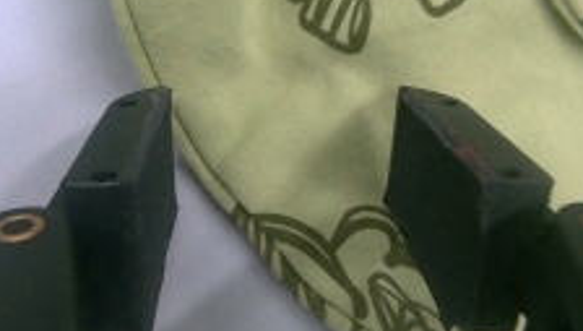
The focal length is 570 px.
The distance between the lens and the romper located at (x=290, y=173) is 10.1 centimeters.
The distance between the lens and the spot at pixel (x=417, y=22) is 11.3 centimeters.
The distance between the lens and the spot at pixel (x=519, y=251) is 7.4 centimeters.
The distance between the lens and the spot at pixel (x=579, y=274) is 6.3 centimeters.
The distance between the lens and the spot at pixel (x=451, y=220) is 8.1 centimeters.
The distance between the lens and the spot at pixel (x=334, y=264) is 9.9 centimeters.
